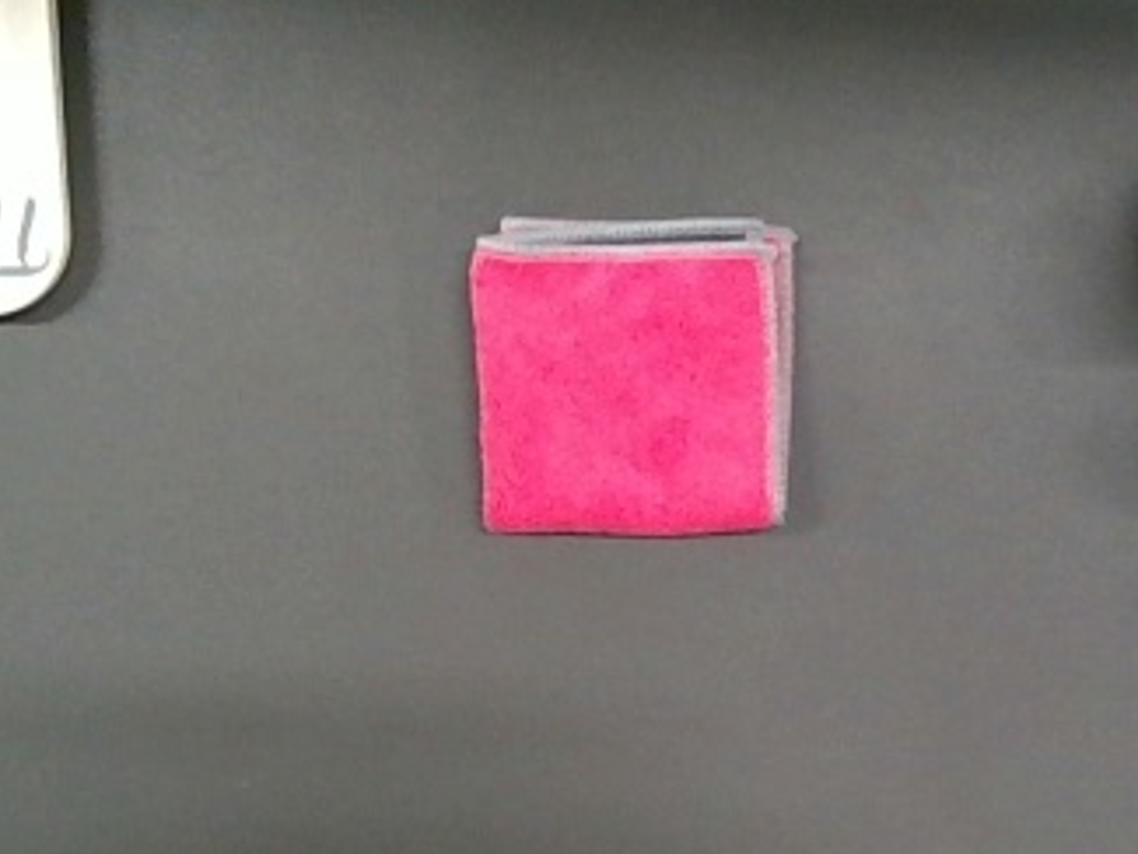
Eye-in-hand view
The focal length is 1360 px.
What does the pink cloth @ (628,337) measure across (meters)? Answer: Maybe 0.122 m.
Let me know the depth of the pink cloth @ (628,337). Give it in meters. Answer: 0.527 m or so.
